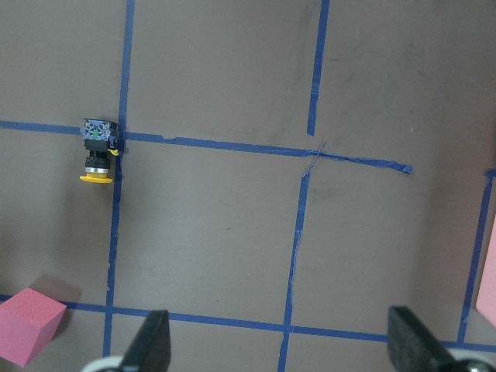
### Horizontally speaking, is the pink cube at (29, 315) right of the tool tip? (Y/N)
N.

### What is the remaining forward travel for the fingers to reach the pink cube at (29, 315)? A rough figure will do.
27 centimeters.

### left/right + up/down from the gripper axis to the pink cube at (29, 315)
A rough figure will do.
Left: 28 centimeters, down: 13 centimeters.

